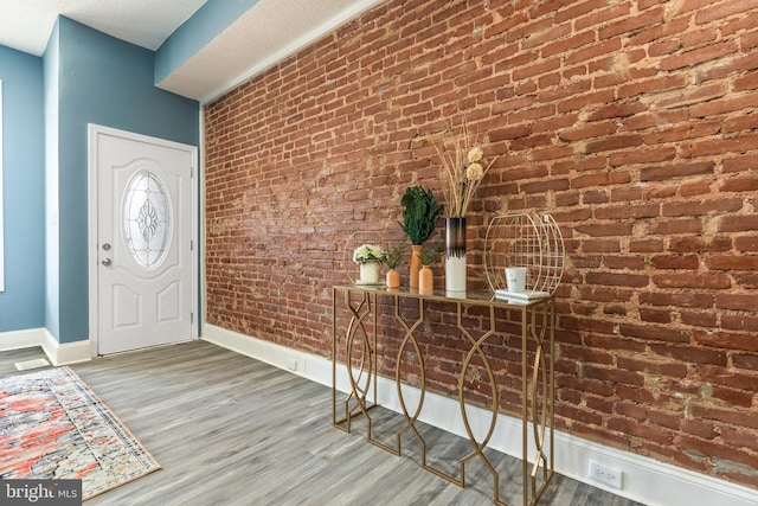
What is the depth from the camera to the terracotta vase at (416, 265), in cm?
212.1
